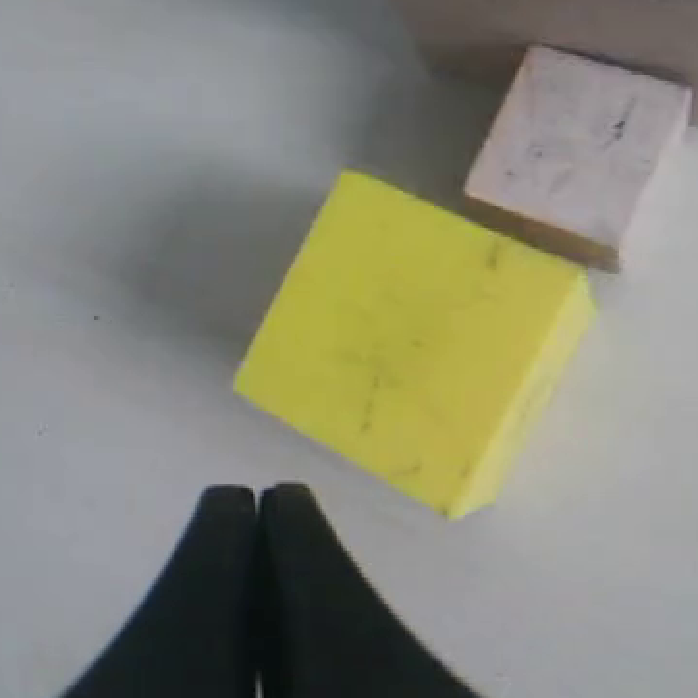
Q: When handing tools across in bottom-to-top image order, which of the tiny cube seen at (585,128) or the yellow cube seen at (417,338) passes over first?
A: the yellow cube
Q: In a swap of the tiny cube seen at (585,128) and the yellow cube seen at (417,338), is the yellow cube seen at (417,338)'s trip across the image toward the right or left?
A: right
Q: Which way would a fan aimed from the tiny cube seen at (585,128) at the yellow cube seen at (417,338) push the air, right or left as seen by the camera?
A: left
